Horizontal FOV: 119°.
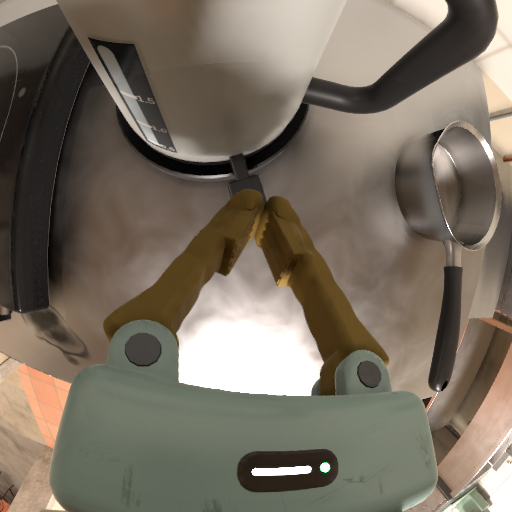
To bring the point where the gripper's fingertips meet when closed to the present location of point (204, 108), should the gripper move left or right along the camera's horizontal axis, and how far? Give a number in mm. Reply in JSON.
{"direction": "left", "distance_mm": 26}

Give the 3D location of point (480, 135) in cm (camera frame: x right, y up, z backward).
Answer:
(25.2, 13.5, -17.2)

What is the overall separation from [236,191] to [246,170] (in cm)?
1.8

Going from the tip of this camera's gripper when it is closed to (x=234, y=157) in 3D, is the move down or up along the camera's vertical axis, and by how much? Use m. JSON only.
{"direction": "up", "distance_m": 0.052}

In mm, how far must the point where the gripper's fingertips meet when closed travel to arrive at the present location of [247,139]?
58

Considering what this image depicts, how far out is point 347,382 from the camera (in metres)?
0.060

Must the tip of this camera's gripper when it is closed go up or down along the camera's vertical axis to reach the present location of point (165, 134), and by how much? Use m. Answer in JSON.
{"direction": "up", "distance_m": 0.050}

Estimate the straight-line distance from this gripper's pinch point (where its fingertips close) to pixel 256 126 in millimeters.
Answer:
56

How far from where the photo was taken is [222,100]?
3.74 inches

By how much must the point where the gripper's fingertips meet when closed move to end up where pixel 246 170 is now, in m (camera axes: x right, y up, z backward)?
(-0.009, 0.042, -0.045)

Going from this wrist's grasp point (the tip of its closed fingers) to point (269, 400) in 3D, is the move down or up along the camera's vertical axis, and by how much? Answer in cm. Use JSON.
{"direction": "down", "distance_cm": 5.1}

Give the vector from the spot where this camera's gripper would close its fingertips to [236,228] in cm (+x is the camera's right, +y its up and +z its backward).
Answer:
(-1.0, -1.2, 3.3)

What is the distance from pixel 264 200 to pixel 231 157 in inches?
1.64

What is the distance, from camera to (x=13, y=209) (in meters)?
0.135

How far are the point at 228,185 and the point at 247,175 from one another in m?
0.016

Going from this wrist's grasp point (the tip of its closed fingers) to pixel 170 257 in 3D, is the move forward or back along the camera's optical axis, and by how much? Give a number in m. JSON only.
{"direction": "forward", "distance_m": 0.088}

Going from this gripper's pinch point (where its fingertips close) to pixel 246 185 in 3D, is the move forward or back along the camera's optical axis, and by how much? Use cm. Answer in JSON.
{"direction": "forward", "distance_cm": 4.7}

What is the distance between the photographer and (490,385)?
1193 millimetres

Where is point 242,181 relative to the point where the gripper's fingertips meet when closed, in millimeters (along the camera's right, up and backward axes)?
(-12, 33, -46)

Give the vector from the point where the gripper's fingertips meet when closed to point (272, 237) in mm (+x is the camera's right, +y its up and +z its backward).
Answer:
(6, -14, 18)
